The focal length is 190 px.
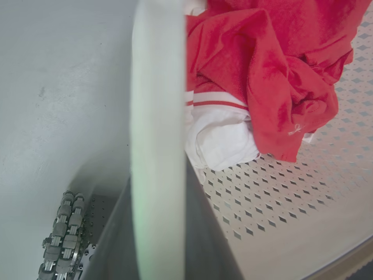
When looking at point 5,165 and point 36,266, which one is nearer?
point 5,165

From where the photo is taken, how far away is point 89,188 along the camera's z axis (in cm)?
44.6

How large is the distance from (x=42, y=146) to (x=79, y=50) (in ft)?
0.71

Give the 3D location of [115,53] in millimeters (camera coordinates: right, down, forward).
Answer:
(-140, -171, 359)

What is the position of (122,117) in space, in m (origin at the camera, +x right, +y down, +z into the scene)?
(-0.145, -0.051, 0.421)

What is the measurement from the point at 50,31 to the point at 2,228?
46.9cm

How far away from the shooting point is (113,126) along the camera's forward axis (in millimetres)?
422

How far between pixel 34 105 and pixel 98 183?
22.4 centimetres

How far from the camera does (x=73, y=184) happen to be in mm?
429

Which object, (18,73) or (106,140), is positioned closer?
(18,73)

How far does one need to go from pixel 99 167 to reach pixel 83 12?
0.32 meters

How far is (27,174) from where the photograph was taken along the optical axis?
1.265 feet

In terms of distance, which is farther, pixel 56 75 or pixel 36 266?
pixel 36 266

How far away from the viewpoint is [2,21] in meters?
0.28

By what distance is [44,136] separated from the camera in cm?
37.1

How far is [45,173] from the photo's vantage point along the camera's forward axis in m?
0.40

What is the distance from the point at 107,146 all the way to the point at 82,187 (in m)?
0.12

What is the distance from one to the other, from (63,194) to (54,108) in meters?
0.20

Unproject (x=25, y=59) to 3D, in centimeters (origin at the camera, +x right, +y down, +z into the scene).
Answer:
(-29.8, -15.0, 31.5)

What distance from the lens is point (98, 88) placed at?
0.38 meters

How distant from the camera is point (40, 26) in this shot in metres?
0.31
